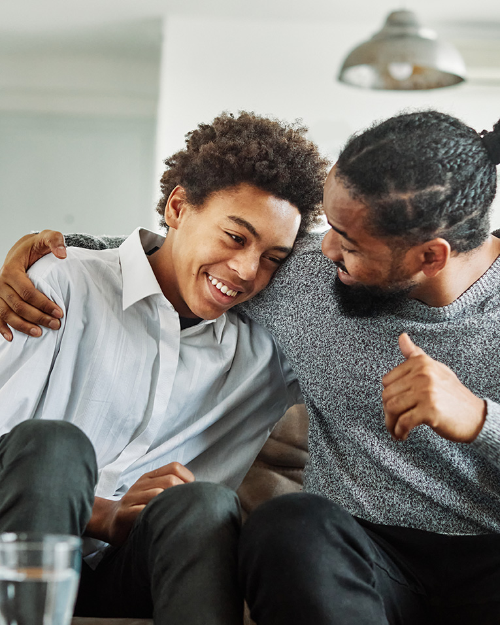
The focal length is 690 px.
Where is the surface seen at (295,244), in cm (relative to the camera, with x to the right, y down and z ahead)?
(9, -13, 134)

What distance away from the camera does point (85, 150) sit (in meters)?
5.13

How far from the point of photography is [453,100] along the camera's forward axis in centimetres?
454

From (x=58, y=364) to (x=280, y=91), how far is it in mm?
3710

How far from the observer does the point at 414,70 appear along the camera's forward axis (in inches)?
126

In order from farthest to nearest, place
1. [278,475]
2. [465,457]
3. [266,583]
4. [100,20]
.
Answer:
[100,20] → [278,475] → [465,457] → [266,583]

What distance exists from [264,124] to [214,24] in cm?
342

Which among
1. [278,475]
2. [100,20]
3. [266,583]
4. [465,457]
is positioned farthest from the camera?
[100,20]

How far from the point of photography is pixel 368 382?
3.84ft

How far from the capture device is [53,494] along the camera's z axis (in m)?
0.82

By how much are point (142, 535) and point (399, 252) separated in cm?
59

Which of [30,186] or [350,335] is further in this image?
[30,186]

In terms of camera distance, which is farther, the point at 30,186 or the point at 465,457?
the point at 30,186

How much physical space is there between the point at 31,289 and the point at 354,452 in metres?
0.62

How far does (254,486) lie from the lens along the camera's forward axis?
4.86ft

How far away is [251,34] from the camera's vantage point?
177 inches

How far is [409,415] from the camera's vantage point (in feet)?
2.99

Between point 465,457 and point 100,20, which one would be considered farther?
point 100,20

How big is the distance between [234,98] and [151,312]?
3451 mm

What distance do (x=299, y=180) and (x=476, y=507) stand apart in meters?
0.66

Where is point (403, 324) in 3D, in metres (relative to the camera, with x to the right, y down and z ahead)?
(0.26, 0.02, 1.16)

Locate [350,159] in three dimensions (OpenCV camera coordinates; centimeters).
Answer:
(16, -25, 113)

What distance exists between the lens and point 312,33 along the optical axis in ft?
15.0
